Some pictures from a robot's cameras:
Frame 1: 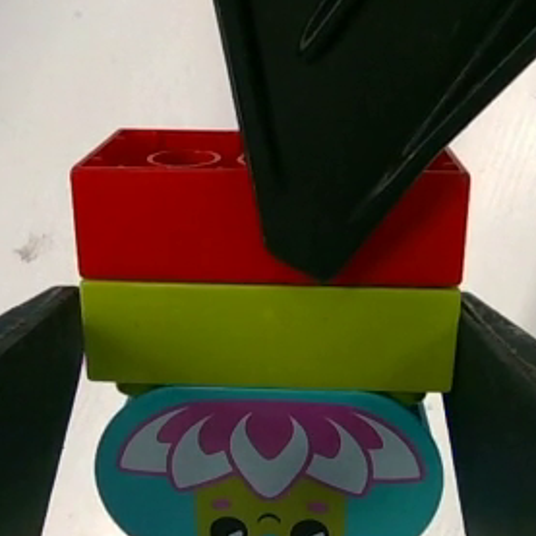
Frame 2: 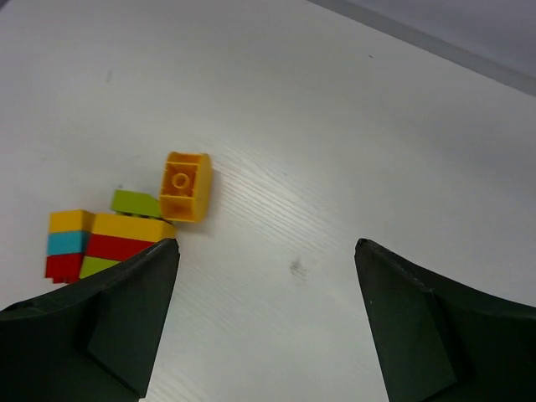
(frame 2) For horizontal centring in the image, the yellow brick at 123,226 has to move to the right.
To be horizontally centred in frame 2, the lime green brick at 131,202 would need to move right.
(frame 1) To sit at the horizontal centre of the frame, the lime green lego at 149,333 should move right.
